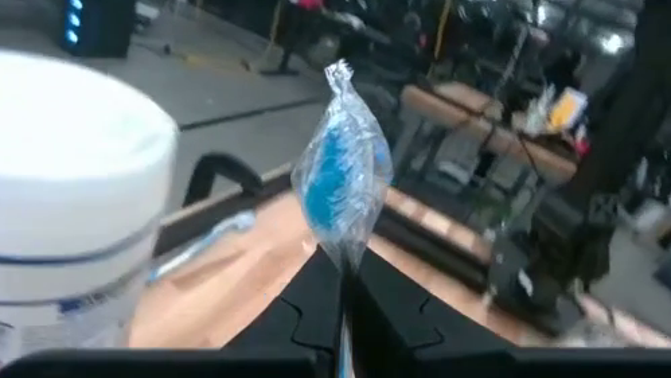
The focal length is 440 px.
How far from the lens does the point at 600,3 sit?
3.916m

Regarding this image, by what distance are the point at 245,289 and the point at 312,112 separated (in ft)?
12.028

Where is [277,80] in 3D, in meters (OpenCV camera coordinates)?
(-0.606, -1.129, 4.475)

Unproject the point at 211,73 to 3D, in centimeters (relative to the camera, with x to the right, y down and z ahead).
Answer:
(-113.7, -106.0, 390.6)

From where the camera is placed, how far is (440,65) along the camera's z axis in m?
4.325

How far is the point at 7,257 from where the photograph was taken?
0.126 m

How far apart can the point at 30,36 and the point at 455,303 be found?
11.483ft

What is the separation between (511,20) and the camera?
4103 mm

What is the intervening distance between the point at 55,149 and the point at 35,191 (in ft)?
0.055

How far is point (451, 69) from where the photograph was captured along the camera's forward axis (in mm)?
4315

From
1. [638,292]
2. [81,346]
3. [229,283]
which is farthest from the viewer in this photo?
[638,292]

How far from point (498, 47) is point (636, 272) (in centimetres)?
226.8

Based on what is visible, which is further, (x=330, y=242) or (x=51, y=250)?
(x=51, y=250)

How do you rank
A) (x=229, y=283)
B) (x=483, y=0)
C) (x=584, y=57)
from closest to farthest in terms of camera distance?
(x=229, y=283)
(x=584, y=57)
(x=483, y=0)

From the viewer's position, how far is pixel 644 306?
266.6cm

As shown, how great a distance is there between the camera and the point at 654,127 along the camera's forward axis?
1.543 ft

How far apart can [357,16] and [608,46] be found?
2.257 meters

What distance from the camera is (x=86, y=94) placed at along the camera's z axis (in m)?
0.165

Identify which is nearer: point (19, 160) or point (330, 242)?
point (330, 242)

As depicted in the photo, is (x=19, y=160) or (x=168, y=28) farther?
(x=168, y=28)

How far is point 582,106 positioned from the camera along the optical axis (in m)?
2.274

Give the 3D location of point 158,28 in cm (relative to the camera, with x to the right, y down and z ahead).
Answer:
(-185.0, -166.6, 437.7)

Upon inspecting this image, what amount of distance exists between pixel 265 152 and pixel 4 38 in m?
1.894
